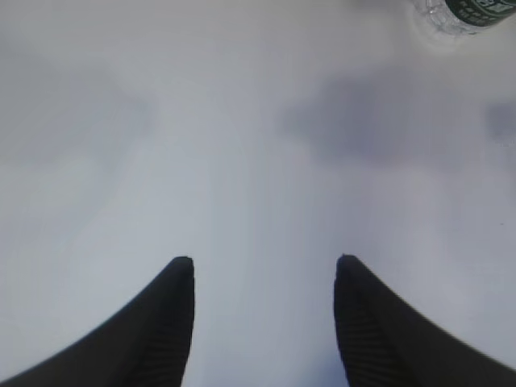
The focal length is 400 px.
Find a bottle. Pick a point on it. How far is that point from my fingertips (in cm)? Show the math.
Where the fingertips would meet: at (266, 284), depth ≈ 12.0 cm
Bottle: at (455, 18), depth ≈ 28.6 cm
Forward = object depth - fingertip depth = 28.6 - 12.0 = 16.6 cm
Right of the fingertips ≈ 13.8 cm
Down from the fingertips ≈ -14.7 cm
Distance = √(forward² + right² + down²) = √(16.6² + 13.8² + (-14.7)²) = 26.1 cm
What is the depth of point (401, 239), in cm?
31.1
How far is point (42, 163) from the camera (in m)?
0.29
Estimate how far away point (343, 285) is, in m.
0.11
